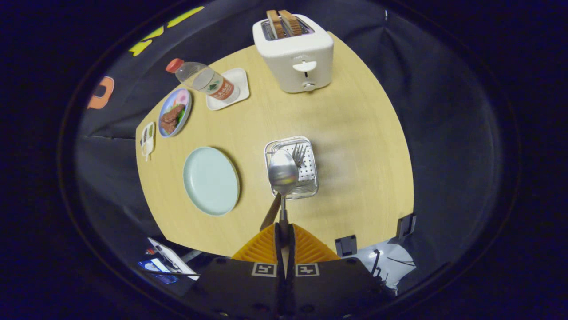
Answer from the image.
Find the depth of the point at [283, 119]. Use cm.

~30.6 centimeters

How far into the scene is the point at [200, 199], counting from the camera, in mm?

~349 millimeters

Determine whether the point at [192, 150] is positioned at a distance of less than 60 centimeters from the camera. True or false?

true

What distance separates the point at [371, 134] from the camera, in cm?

~27.1 centimeters

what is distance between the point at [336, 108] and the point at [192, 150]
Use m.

~0.412 meters

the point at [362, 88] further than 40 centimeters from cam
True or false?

false

